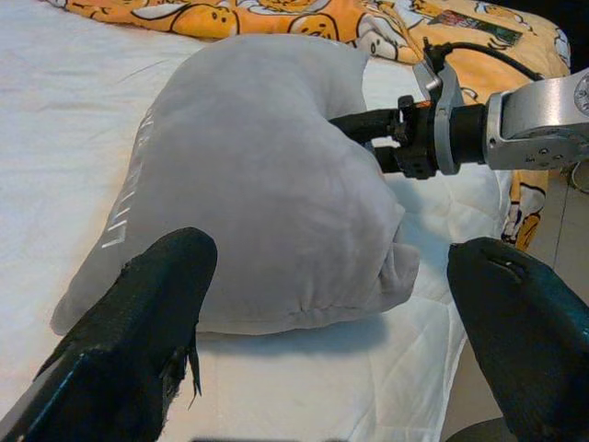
What's the distance to point 201,168 from the camera position? Answer: Roughly 26.1 centimetres
What's the z-distance of point 333,308 from the camera? Answer: Roughly 26.1 centimetres
depth from camera for point 57,291 Answer: Roughly 32.5 centimetres
